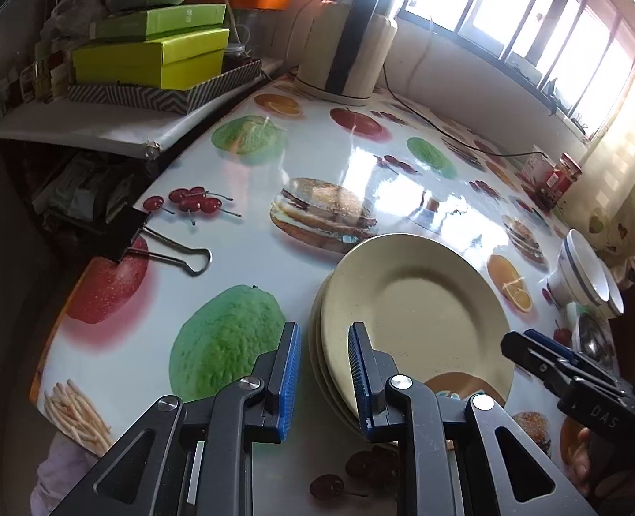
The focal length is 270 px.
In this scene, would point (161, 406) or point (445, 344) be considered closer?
point (161, 406)

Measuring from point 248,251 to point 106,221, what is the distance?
0.457 metres

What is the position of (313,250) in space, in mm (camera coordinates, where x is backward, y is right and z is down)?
(-206, -3, -6)

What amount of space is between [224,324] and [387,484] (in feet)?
0.465

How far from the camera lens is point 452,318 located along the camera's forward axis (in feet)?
0.562

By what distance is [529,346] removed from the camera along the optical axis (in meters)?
0.128

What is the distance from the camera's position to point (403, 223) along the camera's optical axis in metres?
0.251

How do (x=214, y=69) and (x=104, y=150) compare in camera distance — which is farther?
(x=214, y=69)

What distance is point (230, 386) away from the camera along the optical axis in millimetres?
76

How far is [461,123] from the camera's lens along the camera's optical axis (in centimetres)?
58.1

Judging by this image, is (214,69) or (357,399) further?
(214,69)

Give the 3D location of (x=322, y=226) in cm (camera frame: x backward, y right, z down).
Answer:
(-22.2, 0.4, -2.6)

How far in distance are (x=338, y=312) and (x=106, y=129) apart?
14.18 inches

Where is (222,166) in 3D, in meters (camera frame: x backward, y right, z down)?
(-0.237, -0.091, -0.087)

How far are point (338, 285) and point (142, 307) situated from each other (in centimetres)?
12.4

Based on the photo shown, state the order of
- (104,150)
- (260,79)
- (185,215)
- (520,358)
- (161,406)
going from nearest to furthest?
(161,406) < (520,358) < (185,215) < (104,150) < (260,79)

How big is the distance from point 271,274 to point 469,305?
147mm

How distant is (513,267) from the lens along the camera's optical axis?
0.267 metres

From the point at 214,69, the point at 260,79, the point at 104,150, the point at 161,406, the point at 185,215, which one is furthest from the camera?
the point at 260,79

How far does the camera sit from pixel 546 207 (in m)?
0.449

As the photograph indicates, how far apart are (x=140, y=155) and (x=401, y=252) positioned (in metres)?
0.287

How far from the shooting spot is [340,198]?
249mm

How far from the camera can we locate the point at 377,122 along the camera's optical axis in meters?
0.390
